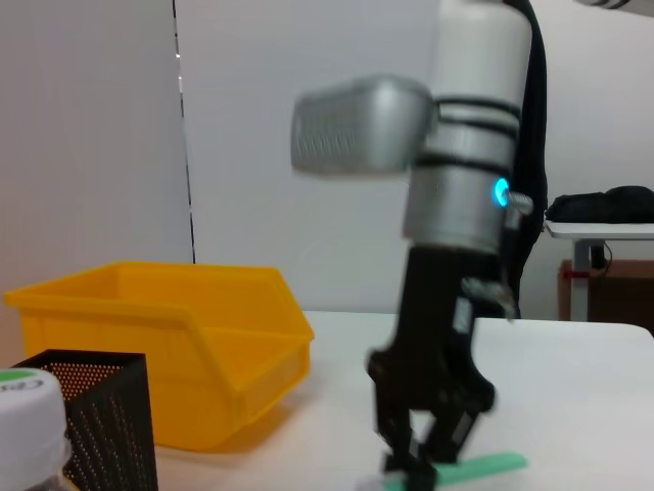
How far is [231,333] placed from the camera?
58.8 centimetres

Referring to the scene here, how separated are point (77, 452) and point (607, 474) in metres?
0.35

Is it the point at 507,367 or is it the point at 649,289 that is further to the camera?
the point at 649,289

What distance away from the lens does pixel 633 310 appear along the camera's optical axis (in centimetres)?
220.5

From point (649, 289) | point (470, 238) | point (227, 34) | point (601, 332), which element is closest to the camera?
point (470, 238)

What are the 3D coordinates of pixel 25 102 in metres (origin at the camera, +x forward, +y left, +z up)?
(0.601, 0.282, 0.139)

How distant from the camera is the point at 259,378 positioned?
0.47 meters

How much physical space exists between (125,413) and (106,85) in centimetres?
48.0

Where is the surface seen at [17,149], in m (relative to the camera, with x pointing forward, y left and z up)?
(0.593, 0.285, 0.093)

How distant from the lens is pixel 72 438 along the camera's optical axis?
1.035 feet

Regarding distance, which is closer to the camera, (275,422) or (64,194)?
(275,422)

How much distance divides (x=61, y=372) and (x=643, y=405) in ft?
1.53

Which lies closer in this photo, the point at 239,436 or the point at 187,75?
the point at 239,436

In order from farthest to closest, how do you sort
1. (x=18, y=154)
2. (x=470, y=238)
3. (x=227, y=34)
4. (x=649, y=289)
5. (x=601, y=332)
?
(x=649, y=289) → (x=227, y=34) → (x=601, y=332) → (x=18, y=154) → (x=470, y=238)

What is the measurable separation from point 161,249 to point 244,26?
1.050 feet

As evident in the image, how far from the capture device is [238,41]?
84.9 cm

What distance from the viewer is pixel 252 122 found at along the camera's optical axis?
2.836 ft

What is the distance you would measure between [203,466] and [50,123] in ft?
1.25

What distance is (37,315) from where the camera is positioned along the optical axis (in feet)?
1.66

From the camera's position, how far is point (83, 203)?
681mm

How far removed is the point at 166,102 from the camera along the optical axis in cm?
84.0

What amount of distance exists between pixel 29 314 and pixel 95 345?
66 millimetres

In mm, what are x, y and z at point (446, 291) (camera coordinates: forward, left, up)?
(354, -72, -24)
